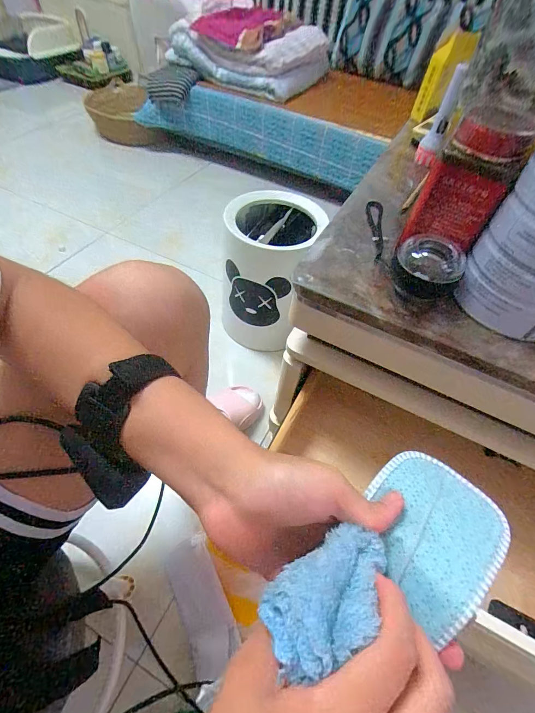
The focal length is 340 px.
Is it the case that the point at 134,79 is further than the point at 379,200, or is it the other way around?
the point at 134,79

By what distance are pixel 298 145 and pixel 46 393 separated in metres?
1.232

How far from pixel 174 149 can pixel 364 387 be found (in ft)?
4.852

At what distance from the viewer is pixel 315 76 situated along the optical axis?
1.290 meters

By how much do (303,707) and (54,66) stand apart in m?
2.331

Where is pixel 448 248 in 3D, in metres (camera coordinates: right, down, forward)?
(0.178, -0.106, 0.334)

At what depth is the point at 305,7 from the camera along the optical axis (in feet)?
4.853

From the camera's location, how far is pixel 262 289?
2.406ft

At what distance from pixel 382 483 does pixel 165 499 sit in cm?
45.5

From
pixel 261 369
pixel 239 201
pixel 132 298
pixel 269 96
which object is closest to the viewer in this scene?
pixel 132 298

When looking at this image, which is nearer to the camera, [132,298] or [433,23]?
[132,298]

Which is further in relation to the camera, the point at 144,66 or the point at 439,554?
the point at 144,66

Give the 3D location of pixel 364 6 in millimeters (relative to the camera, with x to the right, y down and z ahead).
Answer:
(377, -1361, 1320)

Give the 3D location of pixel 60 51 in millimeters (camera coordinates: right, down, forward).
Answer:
(-947, -1396, 1550)

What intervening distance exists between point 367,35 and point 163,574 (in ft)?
6.490

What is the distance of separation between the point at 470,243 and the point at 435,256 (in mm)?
45

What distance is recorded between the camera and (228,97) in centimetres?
110.9

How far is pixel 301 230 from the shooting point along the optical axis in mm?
793

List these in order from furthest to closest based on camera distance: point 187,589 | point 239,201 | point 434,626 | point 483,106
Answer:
point 239,201 → point 187,589 → point 483,106 → point 434,626

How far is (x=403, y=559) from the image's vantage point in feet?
0.635

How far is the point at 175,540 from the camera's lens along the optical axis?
1.875ft

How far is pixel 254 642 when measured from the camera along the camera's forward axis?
0.543ft

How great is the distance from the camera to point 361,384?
1.543ft
